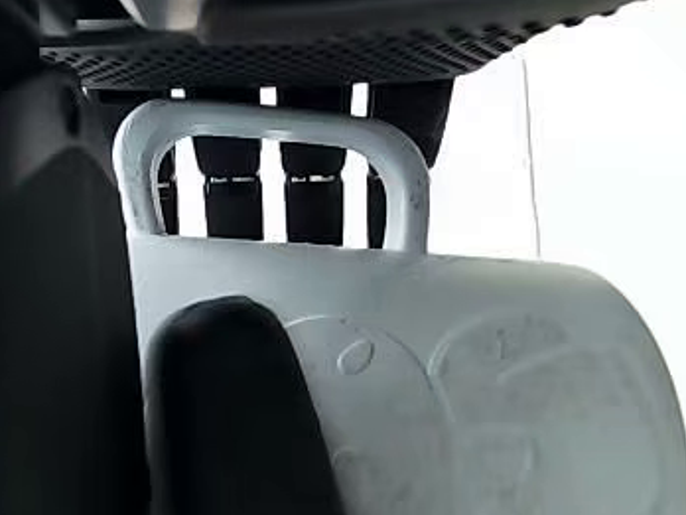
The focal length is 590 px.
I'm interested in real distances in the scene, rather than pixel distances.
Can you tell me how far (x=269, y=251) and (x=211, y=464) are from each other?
41mm

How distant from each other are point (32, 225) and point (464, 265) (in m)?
0.067

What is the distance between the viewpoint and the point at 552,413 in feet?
0.293

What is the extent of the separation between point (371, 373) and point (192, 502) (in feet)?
0.111

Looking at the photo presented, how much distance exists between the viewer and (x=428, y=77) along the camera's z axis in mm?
102

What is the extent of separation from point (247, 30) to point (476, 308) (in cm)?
5.2

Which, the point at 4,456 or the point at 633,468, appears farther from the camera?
the point at 633,468

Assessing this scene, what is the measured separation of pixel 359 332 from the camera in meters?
0.084

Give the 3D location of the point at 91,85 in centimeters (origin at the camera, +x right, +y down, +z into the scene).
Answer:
(-4.0, -2.7, 9.1)

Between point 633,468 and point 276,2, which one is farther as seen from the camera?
point 633,468

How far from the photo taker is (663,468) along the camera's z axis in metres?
0.090

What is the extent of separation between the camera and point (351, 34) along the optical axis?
7.2cm

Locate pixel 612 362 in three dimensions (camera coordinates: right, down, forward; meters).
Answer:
(0.039, 0.015, 0.093)

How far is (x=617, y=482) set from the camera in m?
0.089

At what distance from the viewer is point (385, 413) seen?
81mm

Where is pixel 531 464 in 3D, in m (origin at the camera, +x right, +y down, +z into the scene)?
(0.026, 0.029, 0.086)

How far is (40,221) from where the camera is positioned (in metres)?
0.047

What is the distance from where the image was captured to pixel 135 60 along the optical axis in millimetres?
82

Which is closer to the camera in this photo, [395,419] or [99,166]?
[99,166]

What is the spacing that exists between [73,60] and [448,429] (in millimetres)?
71

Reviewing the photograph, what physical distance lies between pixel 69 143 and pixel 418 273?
0.057m
